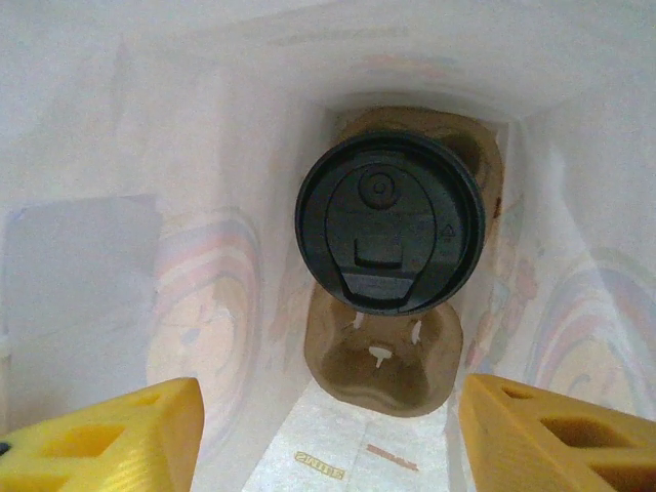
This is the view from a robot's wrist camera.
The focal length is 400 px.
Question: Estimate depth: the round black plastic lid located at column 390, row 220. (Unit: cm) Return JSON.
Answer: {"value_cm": 17.1}

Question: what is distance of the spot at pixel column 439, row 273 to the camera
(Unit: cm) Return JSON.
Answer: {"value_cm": 17.1}

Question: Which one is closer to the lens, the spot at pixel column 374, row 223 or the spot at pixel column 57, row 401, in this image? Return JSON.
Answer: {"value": "spot at pixel column 57, row 401"}

